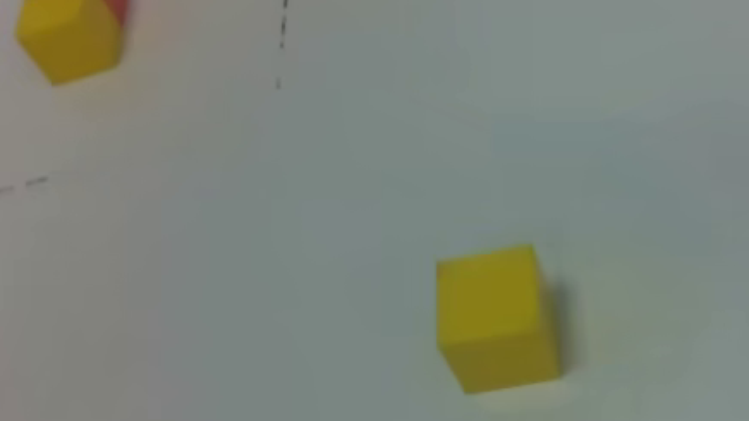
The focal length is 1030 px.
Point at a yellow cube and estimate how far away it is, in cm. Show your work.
Position in the image: (495, 317)
Edges: (480, 254), (506, 388)
Size in the image = √((506 − 480)² + (388 − 254)²) = 136 px
True size ≈ 5.3 cm
Distance from the camera = focal length × true size / size in the image = 1030 × 5.3 / 136 = 40.1 cm
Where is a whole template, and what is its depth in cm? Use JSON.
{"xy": [71, 14], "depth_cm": 57.8}
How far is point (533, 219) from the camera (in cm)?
45.6
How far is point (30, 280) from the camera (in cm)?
50.7
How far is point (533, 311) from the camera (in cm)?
37.6
